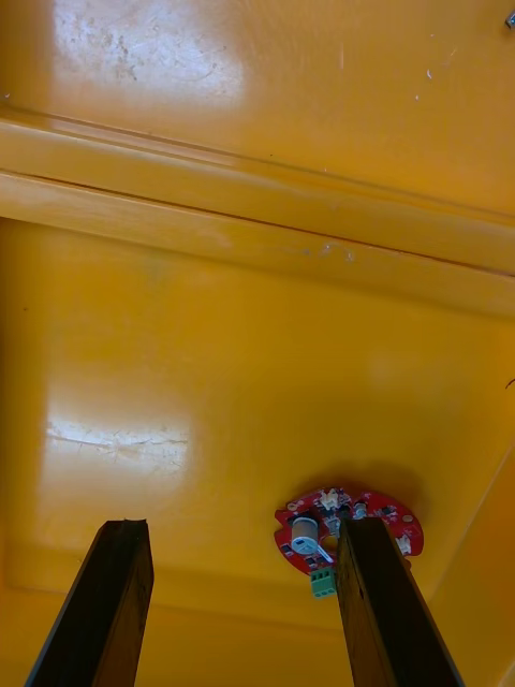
How far away from the viewer does pixel column 63, row 203 sit? A rough figure will do.
=> Approximately 6 in
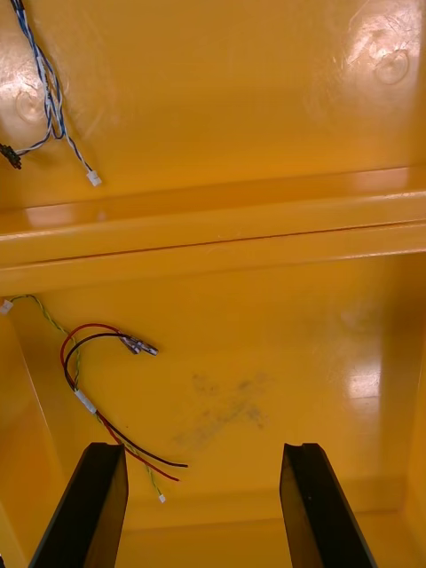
How far away from the viewer does pixel column 232, row 380 sit? A rough figure will do.
=> Approximately 11 in
